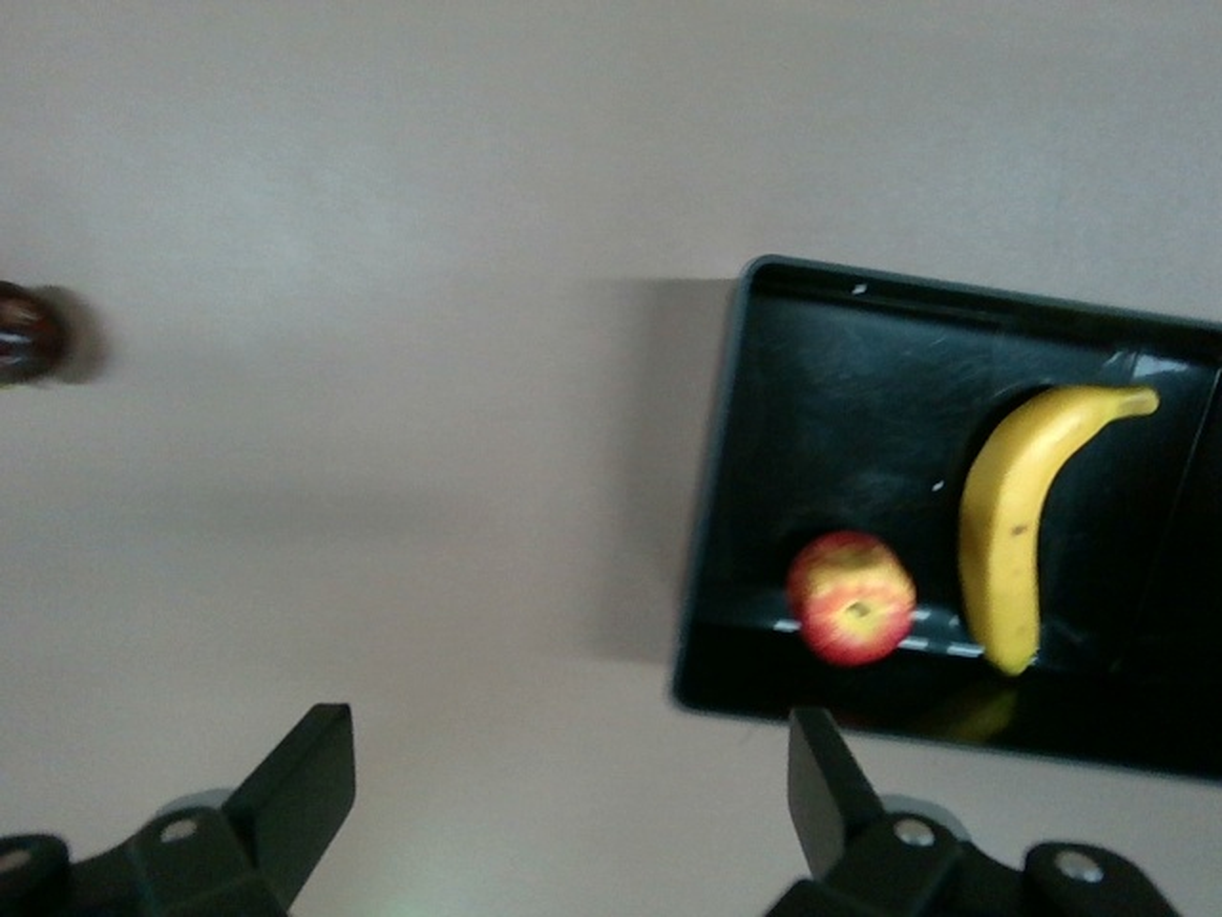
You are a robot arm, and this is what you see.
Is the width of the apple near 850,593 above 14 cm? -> no
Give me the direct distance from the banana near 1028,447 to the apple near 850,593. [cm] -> approximately 13.4 cm
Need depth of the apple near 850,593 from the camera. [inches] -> approximately 16.5 in
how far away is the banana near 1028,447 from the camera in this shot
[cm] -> approximately 42.5 cm
